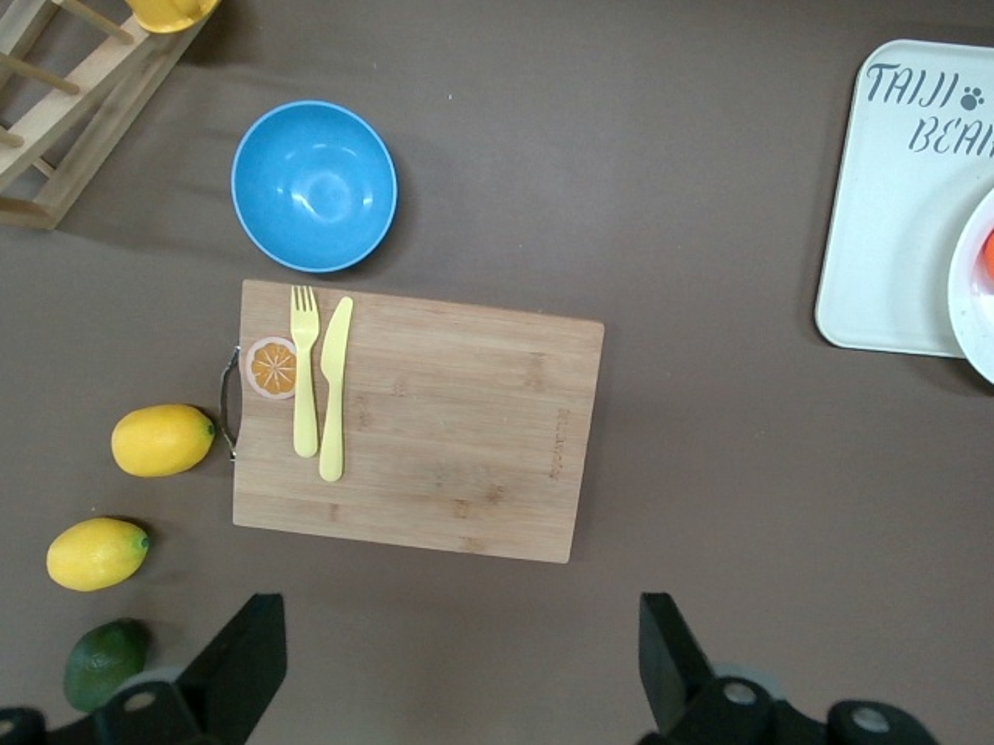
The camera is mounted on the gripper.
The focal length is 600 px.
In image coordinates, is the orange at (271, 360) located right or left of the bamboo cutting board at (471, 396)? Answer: left
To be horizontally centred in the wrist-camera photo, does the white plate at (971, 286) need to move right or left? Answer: left
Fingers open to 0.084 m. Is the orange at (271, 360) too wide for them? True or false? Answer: false
